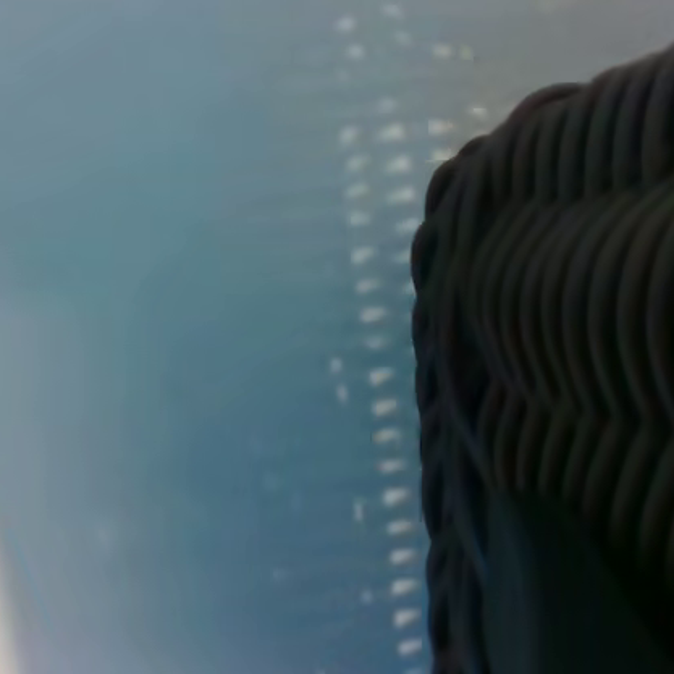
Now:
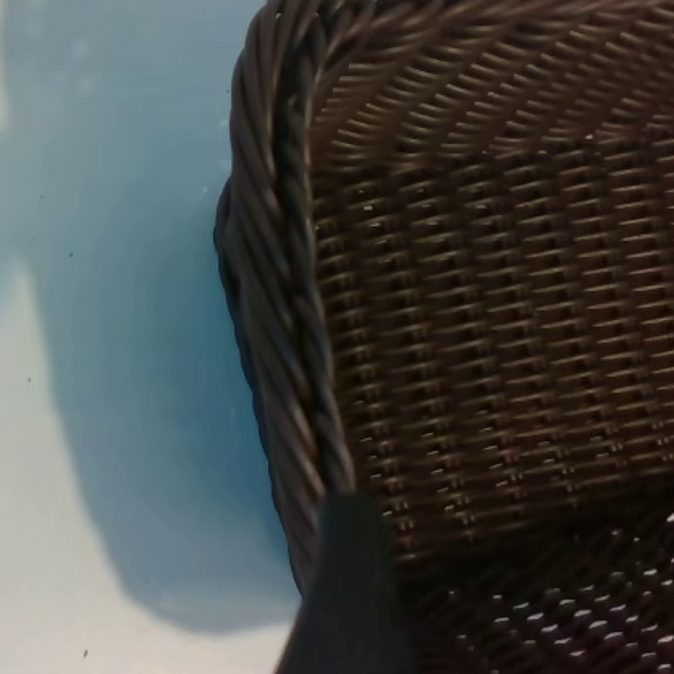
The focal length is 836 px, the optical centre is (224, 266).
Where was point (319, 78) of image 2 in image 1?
moved
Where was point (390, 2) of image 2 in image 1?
moved
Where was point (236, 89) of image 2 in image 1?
moved
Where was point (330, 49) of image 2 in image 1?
moved
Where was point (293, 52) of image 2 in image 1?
moved
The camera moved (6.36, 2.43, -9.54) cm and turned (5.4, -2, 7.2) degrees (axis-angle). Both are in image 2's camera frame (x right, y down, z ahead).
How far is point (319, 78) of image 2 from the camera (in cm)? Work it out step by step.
Match in image 1: it moved, so can't triangulate
Depth: about 11.0 cm
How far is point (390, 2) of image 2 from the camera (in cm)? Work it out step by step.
Match in image 1: it moved, so can't triangulate
Depth: about 11.1 cm
